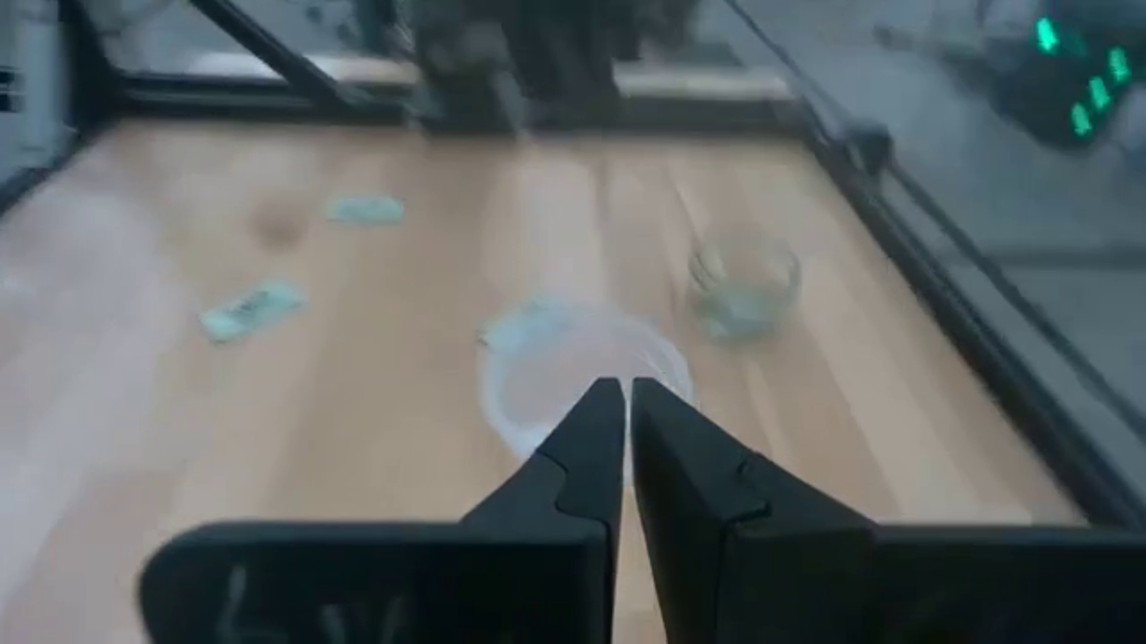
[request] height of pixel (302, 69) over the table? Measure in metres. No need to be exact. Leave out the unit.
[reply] 0.05
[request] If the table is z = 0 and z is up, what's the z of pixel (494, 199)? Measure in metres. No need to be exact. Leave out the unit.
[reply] 0.00
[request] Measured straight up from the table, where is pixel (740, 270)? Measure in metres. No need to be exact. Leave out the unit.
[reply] 0.04
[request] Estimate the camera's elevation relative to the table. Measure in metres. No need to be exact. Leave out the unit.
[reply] 0.27
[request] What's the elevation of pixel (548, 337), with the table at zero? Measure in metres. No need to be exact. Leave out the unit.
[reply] 0.04
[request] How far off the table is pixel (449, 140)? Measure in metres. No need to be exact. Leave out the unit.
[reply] 0.00
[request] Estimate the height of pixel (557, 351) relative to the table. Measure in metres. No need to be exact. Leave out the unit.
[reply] 0.03
